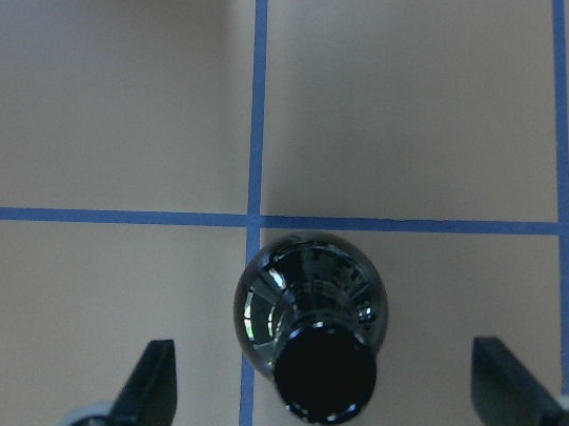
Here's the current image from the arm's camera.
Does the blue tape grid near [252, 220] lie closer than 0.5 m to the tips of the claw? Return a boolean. True
